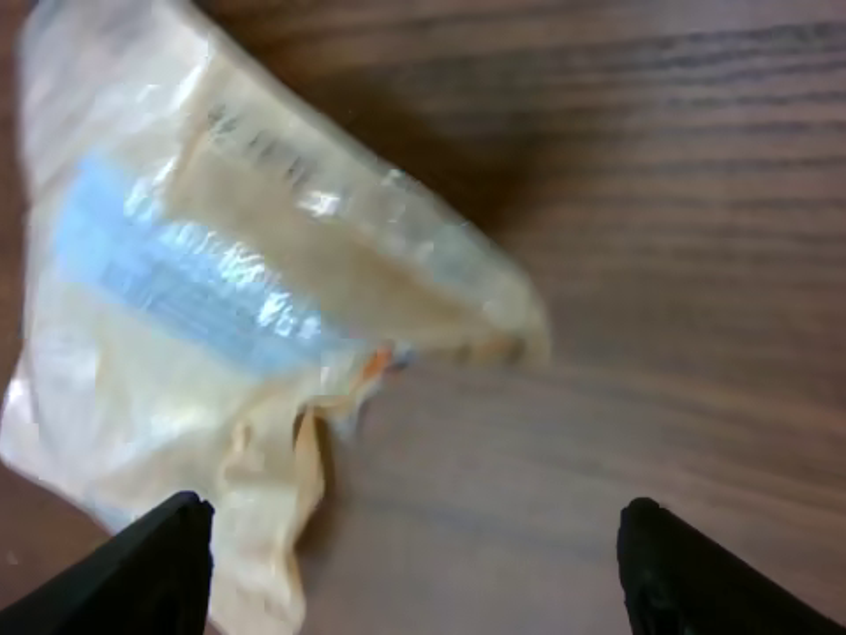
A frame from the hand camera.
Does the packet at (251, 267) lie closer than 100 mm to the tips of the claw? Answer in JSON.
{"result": true}
